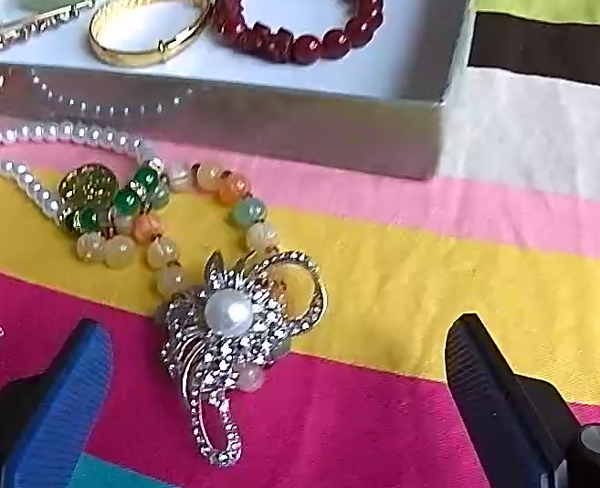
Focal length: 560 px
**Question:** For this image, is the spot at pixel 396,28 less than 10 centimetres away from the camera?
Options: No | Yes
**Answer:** No

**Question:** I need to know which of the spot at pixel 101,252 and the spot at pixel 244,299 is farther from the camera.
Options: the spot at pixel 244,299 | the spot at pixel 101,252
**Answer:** the spot at pixel 101,252

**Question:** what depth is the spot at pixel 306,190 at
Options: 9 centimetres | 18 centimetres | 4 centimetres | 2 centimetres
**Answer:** 18 centimetres

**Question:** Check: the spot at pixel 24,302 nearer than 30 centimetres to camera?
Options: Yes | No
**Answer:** Yes

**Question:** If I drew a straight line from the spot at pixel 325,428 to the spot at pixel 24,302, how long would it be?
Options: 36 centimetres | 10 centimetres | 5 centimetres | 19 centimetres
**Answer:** 10 centimetres

